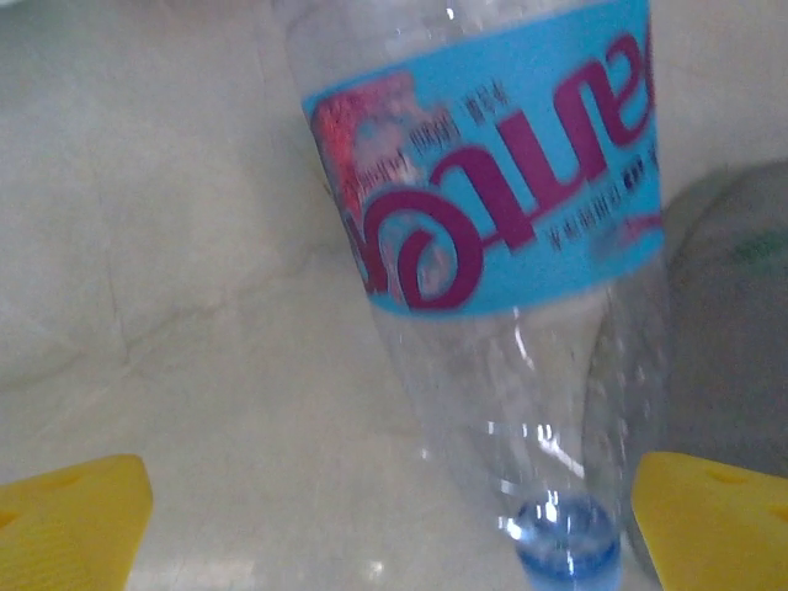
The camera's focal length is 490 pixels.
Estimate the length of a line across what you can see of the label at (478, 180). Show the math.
Actual span ≈ 6.4 cm
Endpoints: (345, 224), (654, 123)
Apparent span = sqrt((654 - 345)^2 + (224 - 123)^2) = 325 px
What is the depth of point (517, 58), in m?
0.077
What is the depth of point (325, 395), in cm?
14.4
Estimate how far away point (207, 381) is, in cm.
12.8
